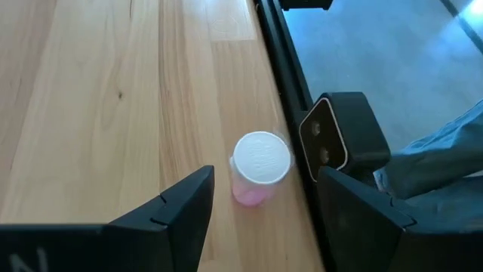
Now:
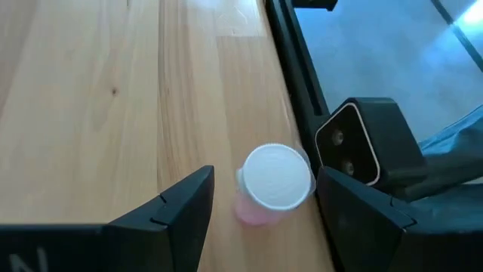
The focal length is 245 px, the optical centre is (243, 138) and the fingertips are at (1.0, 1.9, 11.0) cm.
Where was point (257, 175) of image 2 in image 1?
[246, 158]
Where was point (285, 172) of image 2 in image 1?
[269, 154]
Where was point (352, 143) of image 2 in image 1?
[326, 133]
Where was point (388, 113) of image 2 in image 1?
[357, 106]
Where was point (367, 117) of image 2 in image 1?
[337, 109]
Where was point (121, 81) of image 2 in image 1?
[126, 86]
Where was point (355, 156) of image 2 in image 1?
[329, 144]
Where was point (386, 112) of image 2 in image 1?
[354, 105]
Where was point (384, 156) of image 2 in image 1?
[351, 142]
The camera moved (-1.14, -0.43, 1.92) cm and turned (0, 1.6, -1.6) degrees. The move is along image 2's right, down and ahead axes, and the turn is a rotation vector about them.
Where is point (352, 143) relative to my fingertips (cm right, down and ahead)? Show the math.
Same point in image 1: (326, 133)
Lens distortion: small
Without the rotation = (326, 133) rotated by (0, -1.6, 1.6) degrees = (319, 135)
Shift in x = 319 - 352 = -33 px
Pixels from centre = 319 - 243 = 76 px
Depth = (focal length × move right - pixels from centre × move ahead) / shift = (245 × (-1.14) - 76 × 1.92) / (-33) = (-279.3 - 145.92) / (-33) = -425.22 / (-33) = 12.9 cm
Right of the camera = (x - centre x) × depth / focal length = (352 - 243) × 12.9 / 245 = 5.7 cm
Down from the camera = (y - centre y) × depth / focal length = (143 - 138) × 12.9 / 245 = 0.3 cm
From the fingertips = (right, down, depth) - fingertips = (5.7, 0.3, 12.9) - (1.0, 1.9, 11.0) = (4.7, -1.6, 1.9) cm
Between the fingers? no
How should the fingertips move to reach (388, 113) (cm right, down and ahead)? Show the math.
Same point in image 1: (357, 106)
Lens distortion: small
Without the rotation = (357, 106) rotated by (0, -1.6, 1.6) degrees = (350, 109)
Shift in x = 350 - 388 = -38 px
Pixels from centre = 350 - 243 = 107 px
Depth = (focal length × move right - pixels from centre × move ahead) / shift = (245 × (-1.14) - 107 × 1.92) / (-38) = (-279.3 - 205.44) / (-38) = -484.74 / (-38) = 12.8 cm
Right of the camera = (x - centre x) × depth / focal length = (388 - 243) × 12.8 / 245 = 7.6 cm
Down from the camera = (y - centre y) × depth / focal length = (113 - 138) × 12.8 / 245 = -1.3 cm
From the fingertips = (right, down, depth) - fingertips = (7.6, -1.3, 12.8) - (1.0, 1.9, 11.0) = (6.6, -3.2, 1.8) cm
Between the fingers? no
